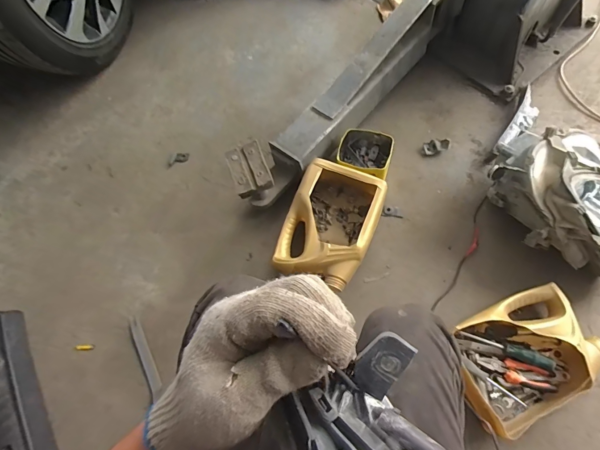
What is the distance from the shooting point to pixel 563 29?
3.502ft

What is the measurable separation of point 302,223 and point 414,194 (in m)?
0.309

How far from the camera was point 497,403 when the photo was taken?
66.4cm

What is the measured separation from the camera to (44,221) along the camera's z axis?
982 millimetres

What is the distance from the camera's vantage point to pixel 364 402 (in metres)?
0.200

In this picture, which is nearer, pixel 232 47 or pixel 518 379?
pixel 518 379

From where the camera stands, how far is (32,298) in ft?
3.112

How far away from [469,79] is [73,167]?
4.067 ft

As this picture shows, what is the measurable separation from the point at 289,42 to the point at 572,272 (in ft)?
3.624

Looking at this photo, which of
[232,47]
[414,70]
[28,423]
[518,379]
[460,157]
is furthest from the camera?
[232,47]

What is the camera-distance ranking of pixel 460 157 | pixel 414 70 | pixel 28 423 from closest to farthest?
pixel 28 423 < pixel 460 157 < pixel 414 70

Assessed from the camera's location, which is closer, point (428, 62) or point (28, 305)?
point (28, 305)

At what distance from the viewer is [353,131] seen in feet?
3.033

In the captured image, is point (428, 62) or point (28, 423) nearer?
point (28, 423)

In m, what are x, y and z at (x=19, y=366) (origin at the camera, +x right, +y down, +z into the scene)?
(-0.598, 0.305, 0.796)

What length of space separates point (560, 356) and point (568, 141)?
1.500 feet

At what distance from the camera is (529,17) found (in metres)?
0.933

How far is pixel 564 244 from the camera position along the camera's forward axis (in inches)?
25.77

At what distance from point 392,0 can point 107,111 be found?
104.5 cm

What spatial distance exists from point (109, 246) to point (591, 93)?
4.750 feet

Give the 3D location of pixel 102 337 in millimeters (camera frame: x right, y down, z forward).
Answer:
(-452, 261, 840)

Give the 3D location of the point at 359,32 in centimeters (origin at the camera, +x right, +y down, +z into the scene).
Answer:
(21.0, -66.2, 116.8)

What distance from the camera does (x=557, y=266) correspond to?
2.541 ft
